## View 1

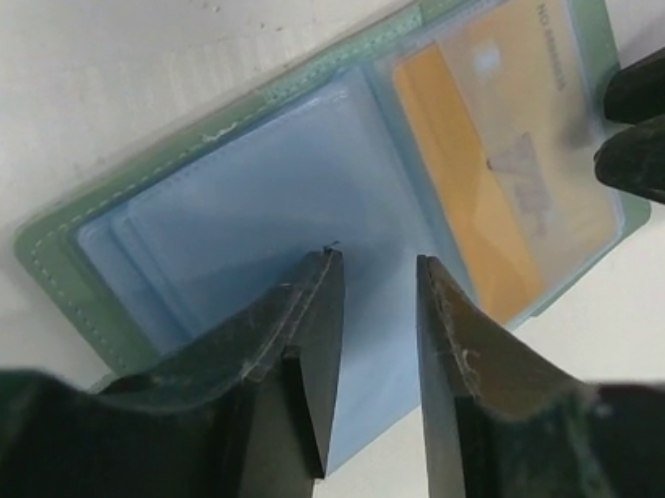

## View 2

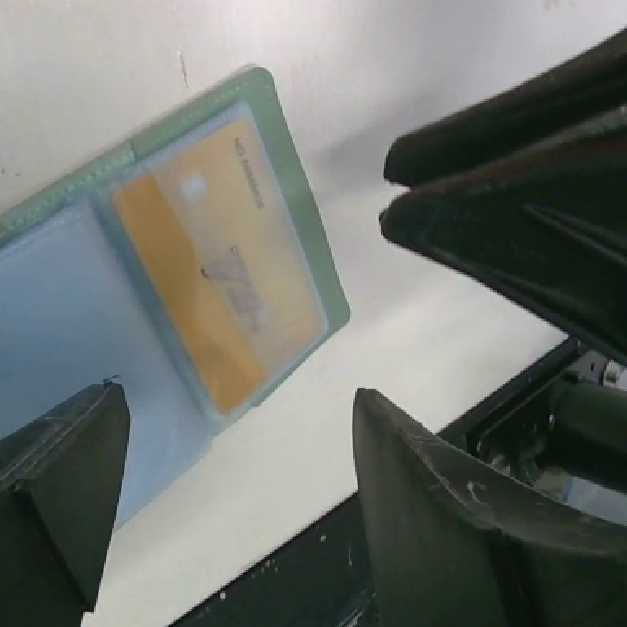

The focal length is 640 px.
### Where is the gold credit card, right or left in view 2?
left

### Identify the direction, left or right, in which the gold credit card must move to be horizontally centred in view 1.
left

